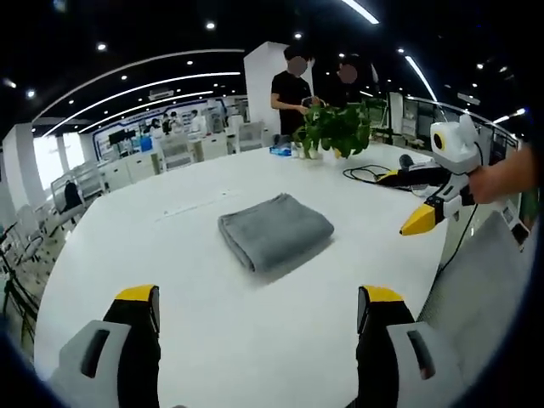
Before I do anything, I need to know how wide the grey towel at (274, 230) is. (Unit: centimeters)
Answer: 19.6 cm
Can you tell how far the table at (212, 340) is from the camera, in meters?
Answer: 0.180 m
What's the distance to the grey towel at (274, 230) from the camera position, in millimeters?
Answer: 331 mm
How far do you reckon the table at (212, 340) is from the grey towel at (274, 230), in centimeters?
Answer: 21.7 cm
